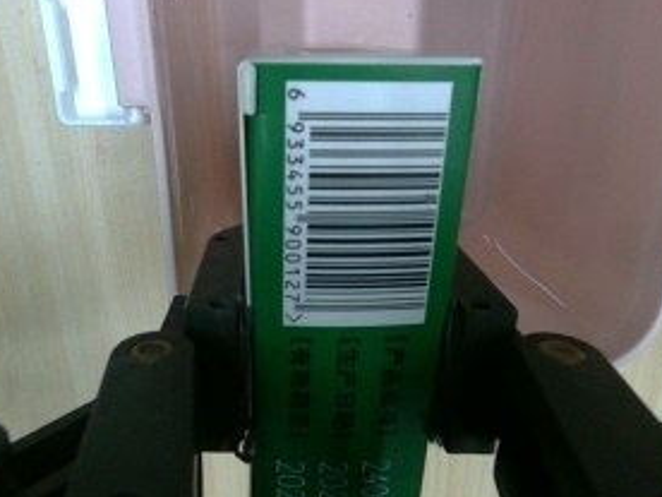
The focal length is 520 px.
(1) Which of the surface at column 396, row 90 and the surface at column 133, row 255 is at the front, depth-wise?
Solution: The surface at column 396, row 90
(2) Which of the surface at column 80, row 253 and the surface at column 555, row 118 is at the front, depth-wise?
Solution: The surface at column 555, row 118
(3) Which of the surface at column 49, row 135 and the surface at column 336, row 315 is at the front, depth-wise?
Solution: The surface at column 336, row 315
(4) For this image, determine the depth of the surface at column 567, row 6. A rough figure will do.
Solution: Around 23 centimetres
